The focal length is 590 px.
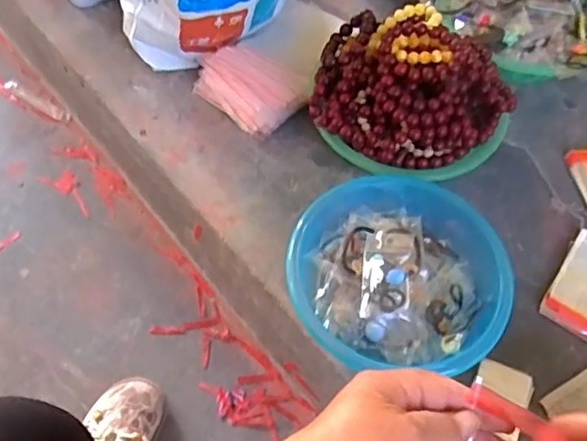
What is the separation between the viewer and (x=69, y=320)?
0.819 metres

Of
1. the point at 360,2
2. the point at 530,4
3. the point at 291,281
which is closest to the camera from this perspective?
the point at 291,281

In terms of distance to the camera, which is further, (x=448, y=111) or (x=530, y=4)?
(x=530, y=4)

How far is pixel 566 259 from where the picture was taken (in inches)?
27.94

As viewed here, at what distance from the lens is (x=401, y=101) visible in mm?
661

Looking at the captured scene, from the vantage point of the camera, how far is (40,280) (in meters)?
0.852

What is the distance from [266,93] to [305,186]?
12.7 centimetres

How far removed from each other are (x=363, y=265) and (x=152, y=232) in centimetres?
41.5

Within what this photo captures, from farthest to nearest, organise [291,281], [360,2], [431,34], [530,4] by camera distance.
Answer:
[360,2] → [530,4] → [431,34] → [291,281]

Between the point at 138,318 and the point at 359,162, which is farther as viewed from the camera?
the point at 138,318

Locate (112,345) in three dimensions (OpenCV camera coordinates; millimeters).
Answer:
(-254, 175, 816)

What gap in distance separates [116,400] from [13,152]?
1.581 ft

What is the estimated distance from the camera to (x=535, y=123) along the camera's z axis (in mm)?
822

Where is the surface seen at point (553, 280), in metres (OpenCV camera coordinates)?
(0.298, 0.069, 0.697)

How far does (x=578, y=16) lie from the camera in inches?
32.55

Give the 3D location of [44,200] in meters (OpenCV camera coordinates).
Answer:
(-0.400, -0.032, 0.926)

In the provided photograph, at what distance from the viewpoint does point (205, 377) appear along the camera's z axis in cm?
80.0

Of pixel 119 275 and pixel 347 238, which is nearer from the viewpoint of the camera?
pixel 347 238

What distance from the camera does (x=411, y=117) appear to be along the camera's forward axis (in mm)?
658

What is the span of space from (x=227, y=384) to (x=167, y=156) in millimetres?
316

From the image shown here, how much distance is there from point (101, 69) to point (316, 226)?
0.409m

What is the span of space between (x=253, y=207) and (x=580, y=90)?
499 millimetres

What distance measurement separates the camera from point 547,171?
2.566 ft
